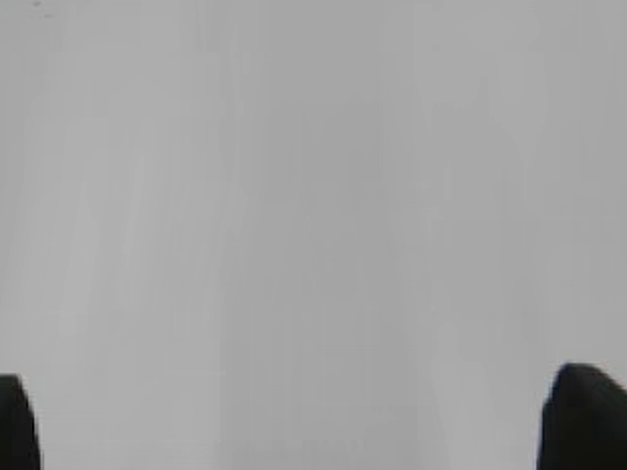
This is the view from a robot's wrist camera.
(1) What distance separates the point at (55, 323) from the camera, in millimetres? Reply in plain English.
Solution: The point at (55, 323) has a depth from the camera of 329 mm.
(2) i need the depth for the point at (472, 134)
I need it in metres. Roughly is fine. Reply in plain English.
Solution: The point at (472, 134) sits 0.40 m from the camera.
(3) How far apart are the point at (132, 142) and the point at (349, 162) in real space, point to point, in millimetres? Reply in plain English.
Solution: Measured in 3D, the distance from the point at (132, 142) to the point at (349, 162) is 84 mm.
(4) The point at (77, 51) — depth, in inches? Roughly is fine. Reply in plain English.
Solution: The point at (77, 51) sits 16 in from the camera.
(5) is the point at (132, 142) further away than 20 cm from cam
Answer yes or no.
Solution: Yes.
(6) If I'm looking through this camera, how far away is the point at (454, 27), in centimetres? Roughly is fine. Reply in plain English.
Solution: The depth of the point at (454, 27) is 44 cm.
